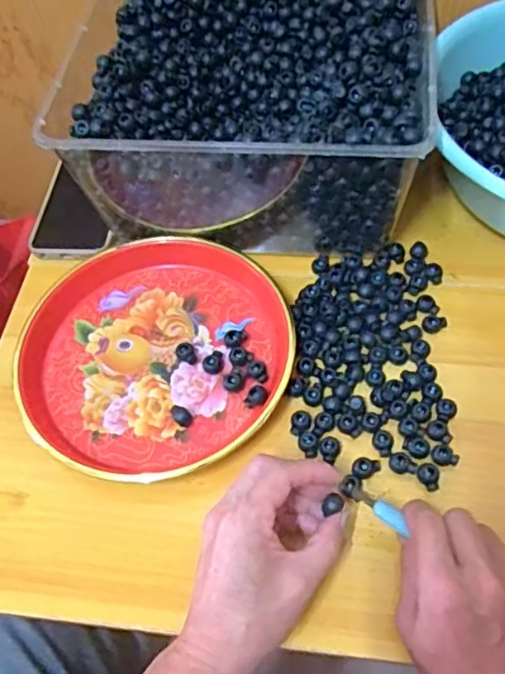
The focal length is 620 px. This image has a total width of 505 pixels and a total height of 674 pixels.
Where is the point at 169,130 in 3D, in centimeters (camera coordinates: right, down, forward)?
(-7.1, -17.5, 53.0)

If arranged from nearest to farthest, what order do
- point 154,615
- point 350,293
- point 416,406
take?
point 154,615 < point 416,406 < point 350,293

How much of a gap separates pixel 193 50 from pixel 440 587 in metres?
0.48

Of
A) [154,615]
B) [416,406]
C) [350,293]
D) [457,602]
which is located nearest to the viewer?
[457,602]

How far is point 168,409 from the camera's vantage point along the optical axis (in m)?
0.49

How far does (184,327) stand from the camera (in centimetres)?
52.5

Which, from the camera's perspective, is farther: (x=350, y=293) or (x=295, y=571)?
(x=350, y=293)

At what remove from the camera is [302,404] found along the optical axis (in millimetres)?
479

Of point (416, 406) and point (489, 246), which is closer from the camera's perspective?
point (416, 406)

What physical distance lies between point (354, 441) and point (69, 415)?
0.726 ft

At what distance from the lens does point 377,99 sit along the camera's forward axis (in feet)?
1.51

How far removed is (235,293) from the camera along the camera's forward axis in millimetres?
537

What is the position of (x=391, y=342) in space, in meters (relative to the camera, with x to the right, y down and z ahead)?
(0.111, 0.005, 0.497)

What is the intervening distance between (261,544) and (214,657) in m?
0.07

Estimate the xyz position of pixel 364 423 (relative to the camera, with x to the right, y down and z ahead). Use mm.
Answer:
(84, 64, 466)

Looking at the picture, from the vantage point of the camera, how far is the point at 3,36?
66.1cm

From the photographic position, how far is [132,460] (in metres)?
0.47

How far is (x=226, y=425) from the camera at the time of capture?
0.48 meters

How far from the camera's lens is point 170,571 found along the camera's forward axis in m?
0.43

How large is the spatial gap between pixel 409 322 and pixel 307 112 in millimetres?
184

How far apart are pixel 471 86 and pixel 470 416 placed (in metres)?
0.31

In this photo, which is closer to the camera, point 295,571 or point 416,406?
point 295,571

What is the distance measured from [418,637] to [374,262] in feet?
0.96
